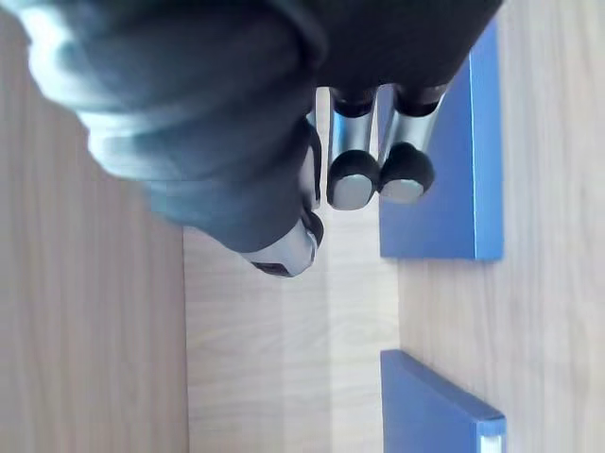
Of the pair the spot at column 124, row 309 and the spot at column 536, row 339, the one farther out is the spot at column 124, row 309.
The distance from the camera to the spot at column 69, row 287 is 202 mm.
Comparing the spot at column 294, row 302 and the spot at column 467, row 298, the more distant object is the spot at column 294, row 302.
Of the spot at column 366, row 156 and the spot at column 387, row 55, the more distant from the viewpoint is the spot at column 366, row 156.
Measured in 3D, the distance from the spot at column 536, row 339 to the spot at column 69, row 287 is 364 mm.
